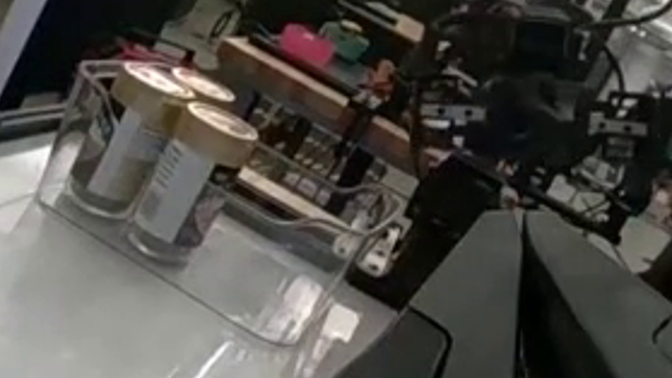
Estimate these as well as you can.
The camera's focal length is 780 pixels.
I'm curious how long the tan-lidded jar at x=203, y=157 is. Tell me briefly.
Roughly 12.2 centimetres at its longest.
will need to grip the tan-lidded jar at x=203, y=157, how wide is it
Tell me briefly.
Around 5.5 centimetres, I'd say.
